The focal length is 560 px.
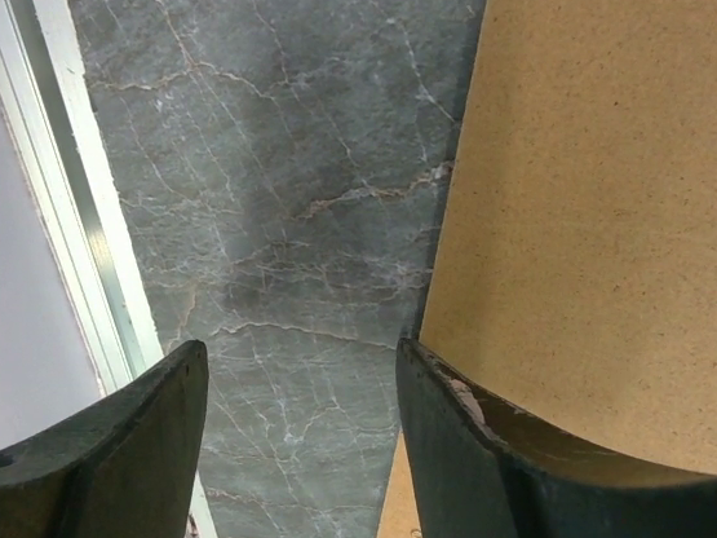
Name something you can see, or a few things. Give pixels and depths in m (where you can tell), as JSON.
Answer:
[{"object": "board", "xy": [658, 203], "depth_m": 0.116}, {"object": "aluminium wall rail", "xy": [76, 229]}]

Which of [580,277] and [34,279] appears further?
[34,279]

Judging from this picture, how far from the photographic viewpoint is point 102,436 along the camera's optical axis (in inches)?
3.14

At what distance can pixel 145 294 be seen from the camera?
0.551ft

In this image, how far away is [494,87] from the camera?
0.377ft

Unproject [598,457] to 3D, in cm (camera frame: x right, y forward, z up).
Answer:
(3.2, 7.7, -2.5)

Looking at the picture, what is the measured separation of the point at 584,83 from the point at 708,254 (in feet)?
0.143

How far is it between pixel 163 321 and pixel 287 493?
76 millimetres

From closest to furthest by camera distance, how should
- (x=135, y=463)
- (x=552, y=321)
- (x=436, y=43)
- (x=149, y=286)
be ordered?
(x=135, y=463), (x=436, y=43), (x=552, y=321), (x=149, y=286)

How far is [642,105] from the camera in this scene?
0.109m

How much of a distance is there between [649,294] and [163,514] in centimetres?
10.9

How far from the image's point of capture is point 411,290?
5.59 inches

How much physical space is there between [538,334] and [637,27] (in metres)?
0.068

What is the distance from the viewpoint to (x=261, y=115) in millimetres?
131

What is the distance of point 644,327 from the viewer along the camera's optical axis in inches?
5.12

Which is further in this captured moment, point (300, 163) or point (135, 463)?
point (300, 163)

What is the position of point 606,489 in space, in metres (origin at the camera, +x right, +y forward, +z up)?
(0.021, 0.049, -0.019)

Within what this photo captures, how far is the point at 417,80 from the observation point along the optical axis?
0.119 metres
